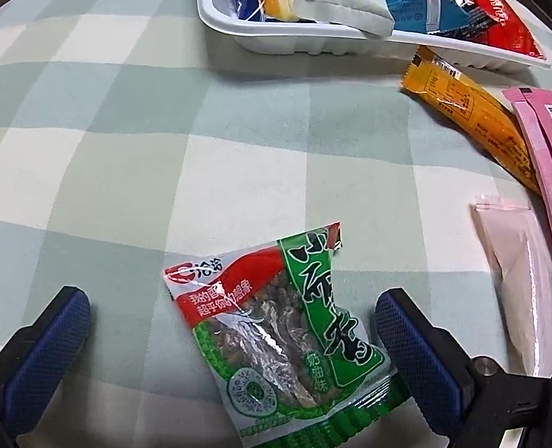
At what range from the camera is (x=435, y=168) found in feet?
0.494

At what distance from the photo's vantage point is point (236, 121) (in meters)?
0.149

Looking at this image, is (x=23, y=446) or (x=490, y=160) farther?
(x=490, y=160)

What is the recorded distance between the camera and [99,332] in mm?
104

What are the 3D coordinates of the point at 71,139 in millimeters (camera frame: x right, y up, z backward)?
(-92, 37, -135)

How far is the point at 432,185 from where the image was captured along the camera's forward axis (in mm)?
146

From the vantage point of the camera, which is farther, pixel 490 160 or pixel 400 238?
pixel 490 160

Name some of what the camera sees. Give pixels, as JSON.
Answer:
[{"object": "tray", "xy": [243, 38]}]

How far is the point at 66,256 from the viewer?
11.3cm

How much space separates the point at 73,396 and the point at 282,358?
7.2 centimetres

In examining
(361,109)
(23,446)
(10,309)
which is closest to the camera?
(23,446)

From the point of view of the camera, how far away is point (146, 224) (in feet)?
0.405

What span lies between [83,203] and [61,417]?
84 millimetres

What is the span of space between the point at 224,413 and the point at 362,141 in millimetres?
123

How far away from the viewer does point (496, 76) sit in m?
0.202

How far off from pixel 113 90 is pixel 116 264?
0.092m

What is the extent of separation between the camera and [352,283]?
0.403ft

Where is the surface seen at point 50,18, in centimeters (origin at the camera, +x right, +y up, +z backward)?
(-15.8, 14.5, -17.7)
